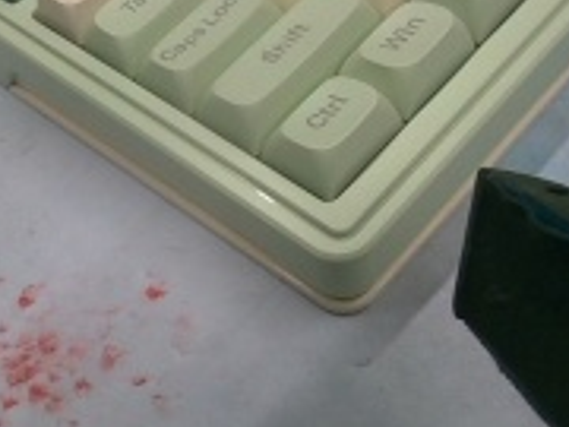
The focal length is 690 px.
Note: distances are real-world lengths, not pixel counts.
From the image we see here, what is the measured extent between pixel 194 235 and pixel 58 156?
0.049m

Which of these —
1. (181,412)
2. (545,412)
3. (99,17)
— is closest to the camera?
(545,412)

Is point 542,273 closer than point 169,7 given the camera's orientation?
Yes

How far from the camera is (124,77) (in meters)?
0.153

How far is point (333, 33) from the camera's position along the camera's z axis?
144mm

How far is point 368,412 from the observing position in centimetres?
13.0

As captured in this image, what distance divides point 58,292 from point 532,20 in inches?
4.59

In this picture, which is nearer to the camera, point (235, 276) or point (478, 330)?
point (478, 330)

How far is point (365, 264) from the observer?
13.1 centimetres

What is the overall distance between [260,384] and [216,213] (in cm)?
3.8

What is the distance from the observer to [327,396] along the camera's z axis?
0.133m

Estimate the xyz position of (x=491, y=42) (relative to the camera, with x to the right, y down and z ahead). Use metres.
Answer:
(0.040, -0.034, 0.146)

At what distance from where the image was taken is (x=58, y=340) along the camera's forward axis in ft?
0.485

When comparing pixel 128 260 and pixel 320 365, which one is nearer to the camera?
pixel 320 365

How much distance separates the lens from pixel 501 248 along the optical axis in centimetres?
9.9

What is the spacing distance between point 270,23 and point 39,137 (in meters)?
0.074

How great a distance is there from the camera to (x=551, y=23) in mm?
150

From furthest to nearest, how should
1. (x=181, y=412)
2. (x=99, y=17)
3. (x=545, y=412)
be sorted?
(x=99, y=17), (x=181, y=412), (x=545, y=412)

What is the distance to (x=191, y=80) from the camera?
145 mm

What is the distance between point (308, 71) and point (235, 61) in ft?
0.050

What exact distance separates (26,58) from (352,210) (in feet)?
0.307

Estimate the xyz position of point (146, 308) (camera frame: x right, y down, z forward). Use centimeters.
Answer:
(-3.1, 2.1, 14.9)

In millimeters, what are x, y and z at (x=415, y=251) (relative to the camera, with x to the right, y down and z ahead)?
(26, 8, 145)
